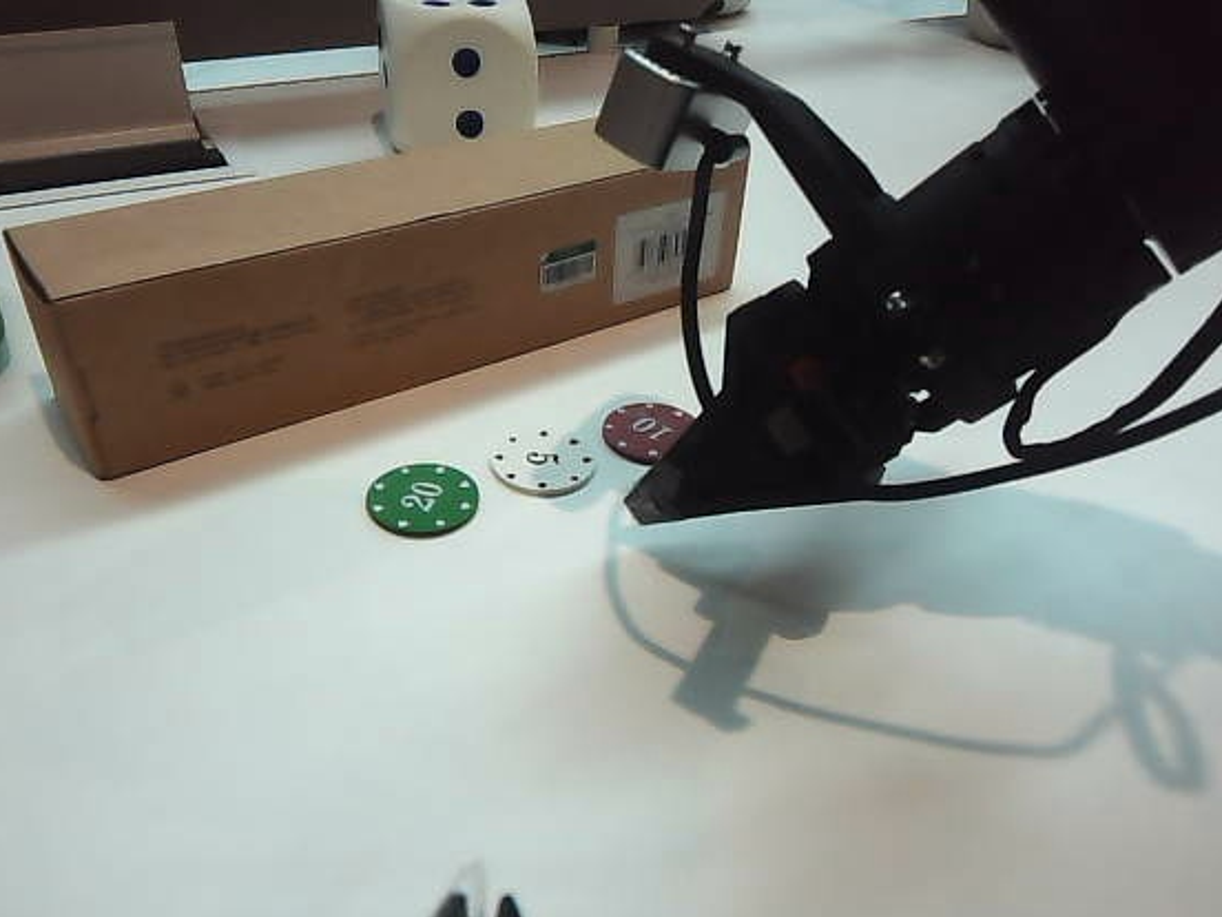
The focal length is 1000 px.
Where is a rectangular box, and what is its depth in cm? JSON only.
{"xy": [204, 320], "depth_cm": 33.7}
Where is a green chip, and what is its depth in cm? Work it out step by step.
Position in the image: (415, 499)
Edge pixels: (366, 499), (477, 499)
Span in pixels = 477 - 366 = 111 px
Real span ≈ 3.7 cm
Distance from the camera = focal length · real span / span in pixels = 1000 · 3.7 / 111 = 33.3 cm
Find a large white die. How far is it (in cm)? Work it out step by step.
Position in the image: (459, 56)
Edge pixels: (383, 75), (537, 65)
Span in pixels = √((537 - 383)² + (75 - 65)²) = 154 px
Real span ≈ 8.5 cm
Distance from the camera = focal length · real span / span in pixels = 1000 · 8.5 / 154 = 55.2 cm
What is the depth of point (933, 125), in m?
0.673
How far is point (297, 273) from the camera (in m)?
0.348
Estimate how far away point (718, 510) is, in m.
0.299
